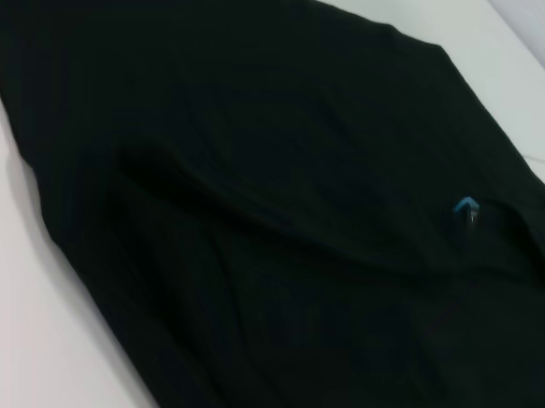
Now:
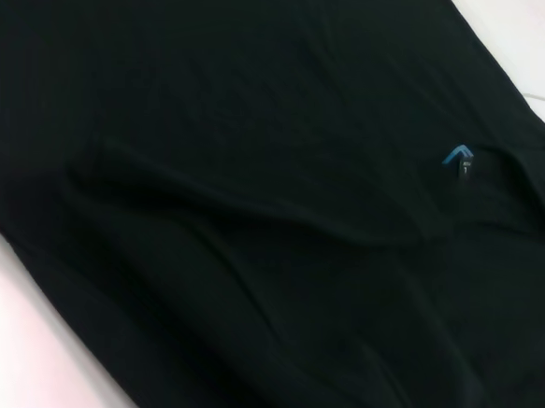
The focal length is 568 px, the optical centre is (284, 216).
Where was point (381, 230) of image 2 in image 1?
[394, 268]
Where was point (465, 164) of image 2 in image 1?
[472, 213]
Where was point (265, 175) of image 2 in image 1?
[288, 211]
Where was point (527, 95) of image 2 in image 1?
[527, 157]
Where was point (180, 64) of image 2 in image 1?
[215, 109]
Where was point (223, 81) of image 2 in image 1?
[252, 126]
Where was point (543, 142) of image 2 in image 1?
[543, 200]
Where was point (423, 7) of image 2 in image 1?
[431, 72]
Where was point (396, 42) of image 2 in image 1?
[406, 101]
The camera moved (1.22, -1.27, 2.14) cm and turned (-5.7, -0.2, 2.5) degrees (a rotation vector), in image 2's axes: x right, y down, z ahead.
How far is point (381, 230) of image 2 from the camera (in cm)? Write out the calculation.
In image 1: (394, 268)
Lens distortion: small
With the camera's turn undone = (394, 268) rotated by (5.7, 0.2, -2.5) degrees = (397, 207)
Parallax in y = 207 - 230 = -23 px
Pixels from centre = 207 - 216 = -9 px
Depth = (focal length · move down - pixels from centre · move ahead) / parallax = (568 · (-1.27) - (-9) · 2.14) / (-23) = (-721.36 - (-19.26)) / (-23) = -702.1 / (-23) = 30.5 cm
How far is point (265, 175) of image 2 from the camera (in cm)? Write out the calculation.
In image 1: (288, 211)
Lens distortion: small
With the camera's turn undone = (288, 211) rotated by (5.7, 0.2, -2.5) degrees = (289, 154)
Parallax in x = 289 - 265 = 24 px
Pixels from centre = 289 - 284 = 5 px
Depth = (focal length · move right - pixels from centre · move ahead) / parallax = (568 · 1.22 - 5 · 2.14) / 24 = (692.96 - 10.7) / 24 = 682.26 / 24 = 28.4 cm
